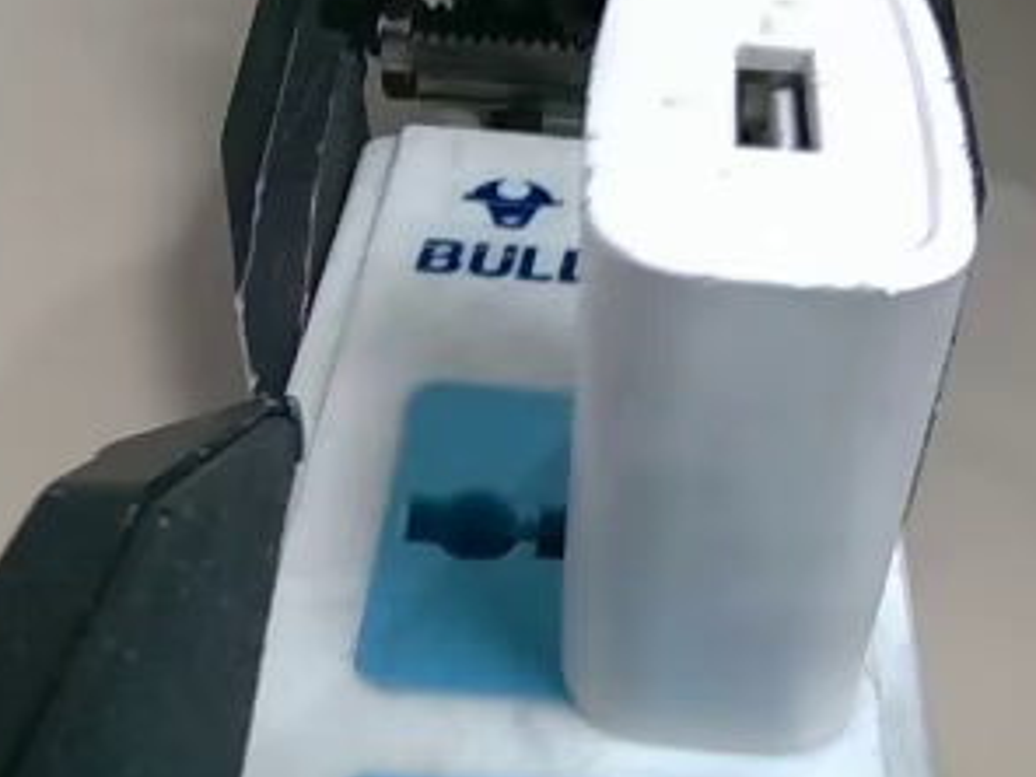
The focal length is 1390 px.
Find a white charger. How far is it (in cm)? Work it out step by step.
Position in the image: (761, 393)
Endpoints: (579, 343), (946, 360)
Size in the image = sqrt((946 - 579)^2 + (360 - 343)^2) = 367 px
True size: about 2.4 cm
Distance = focal length * true size / size in the image = 1390 * 2.4 / 367 = 9.1 cm
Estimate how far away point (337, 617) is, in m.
0.120
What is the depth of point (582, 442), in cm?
9.9
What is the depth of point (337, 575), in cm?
12.4
